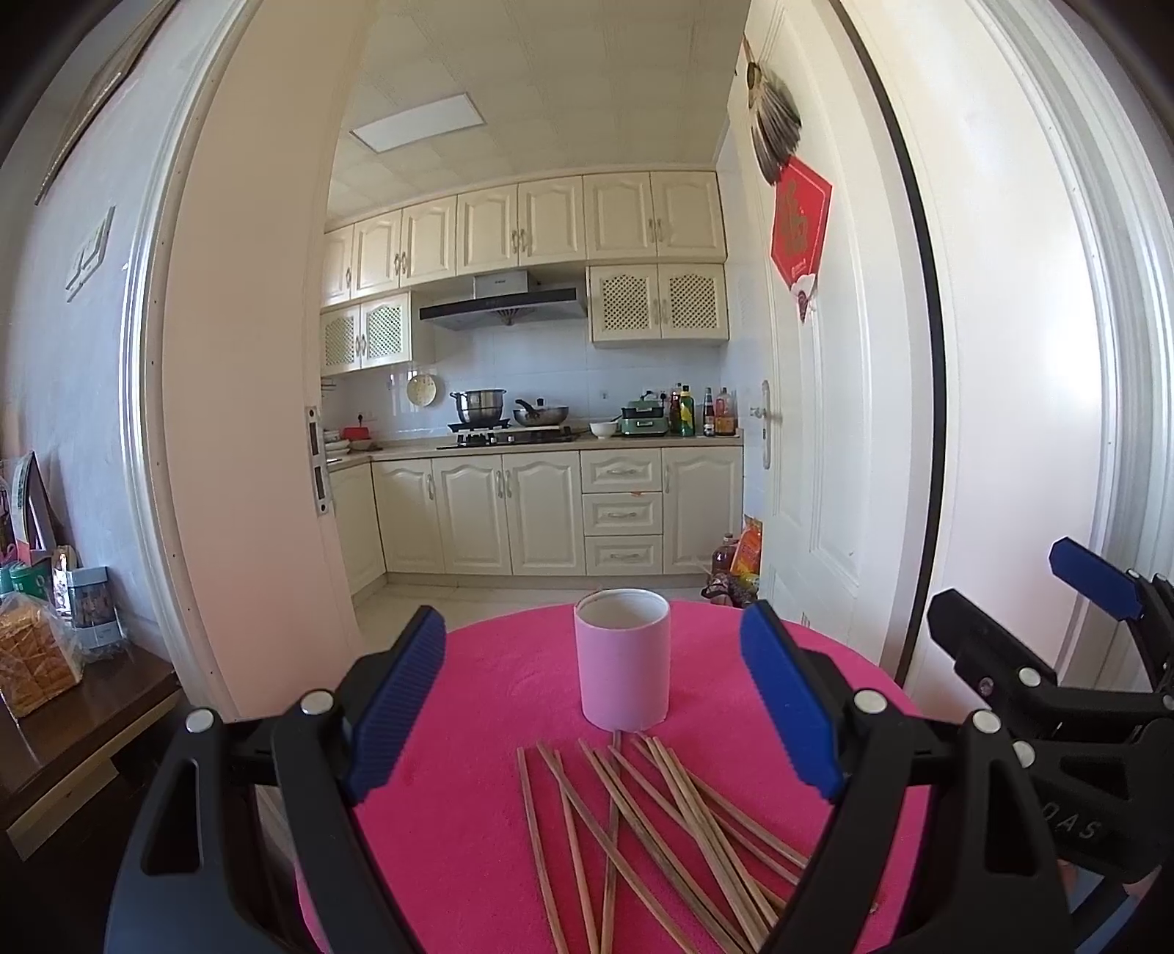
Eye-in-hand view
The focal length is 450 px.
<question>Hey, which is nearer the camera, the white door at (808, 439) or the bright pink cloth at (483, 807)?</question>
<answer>the bright pink cloth</answer>
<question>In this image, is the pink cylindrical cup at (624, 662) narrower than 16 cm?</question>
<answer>yep</answer>
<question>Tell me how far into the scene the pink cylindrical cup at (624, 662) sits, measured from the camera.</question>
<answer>~33.7 cm</answer>
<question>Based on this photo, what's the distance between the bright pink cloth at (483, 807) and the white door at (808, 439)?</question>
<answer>~90.2 cm</answer>
